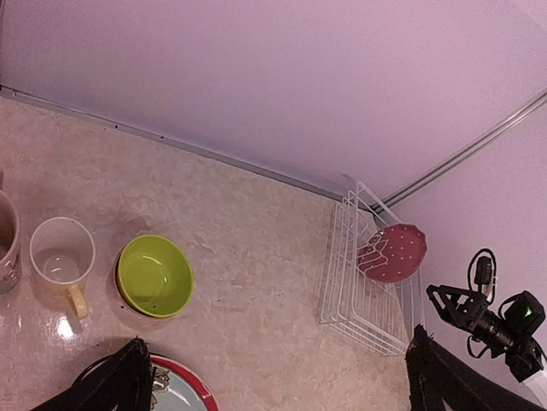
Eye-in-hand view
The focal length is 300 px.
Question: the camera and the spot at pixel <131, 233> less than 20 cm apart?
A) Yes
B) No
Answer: B) No

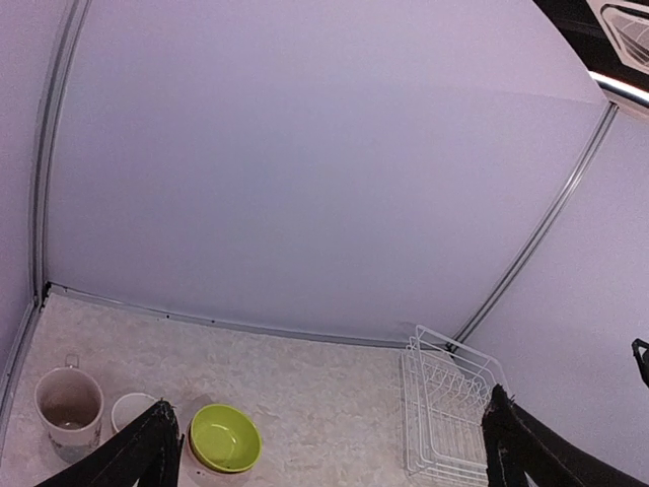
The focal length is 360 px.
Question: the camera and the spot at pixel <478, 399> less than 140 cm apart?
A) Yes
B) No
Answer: A) Yes

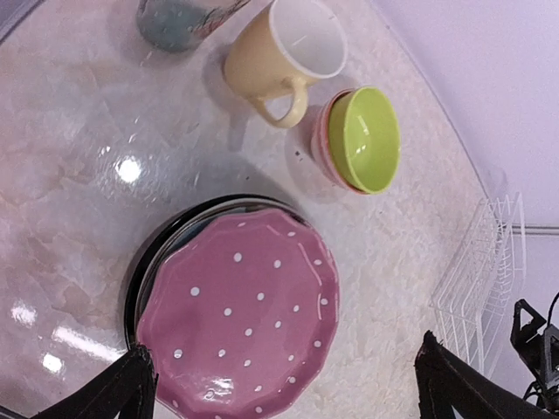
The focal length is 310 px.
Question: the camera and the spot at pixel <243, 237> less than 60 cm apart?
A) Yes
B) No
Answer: A) Yes

